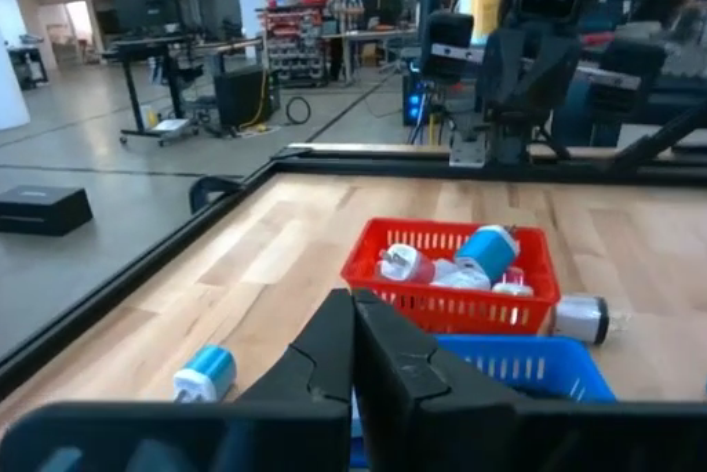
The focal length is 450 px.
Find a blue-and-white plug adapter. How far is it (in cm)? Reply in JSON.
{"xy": [206, 376], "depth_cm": 29.6}
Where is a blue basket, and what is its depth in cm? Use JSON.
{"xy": [543, 363], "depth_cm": 25.9}
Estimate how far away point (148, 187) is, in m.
3.24
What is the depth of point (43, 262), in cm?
234.6
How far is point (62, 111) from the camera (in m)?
5.25
